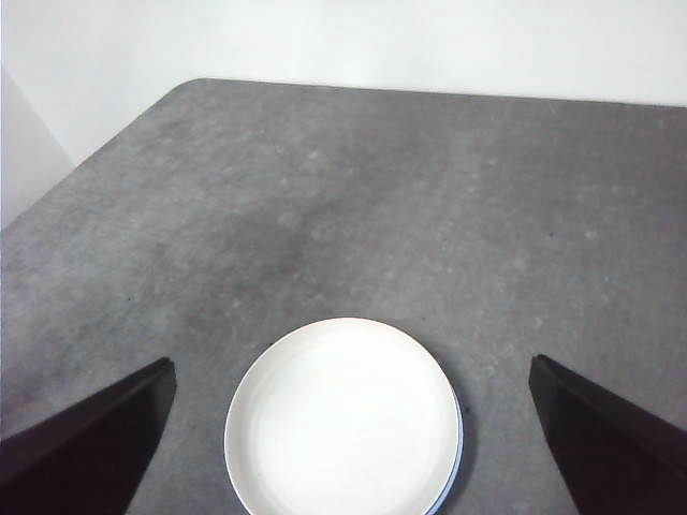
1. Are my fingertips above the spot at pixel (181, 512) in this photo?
Yes.
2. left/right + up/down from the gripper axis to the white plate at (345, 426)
Move 7 mm left and 233 mm down.
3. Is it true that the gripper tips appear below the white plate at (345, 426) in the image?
No.
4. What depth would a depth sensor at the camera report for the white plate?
Approximately 441 mm.
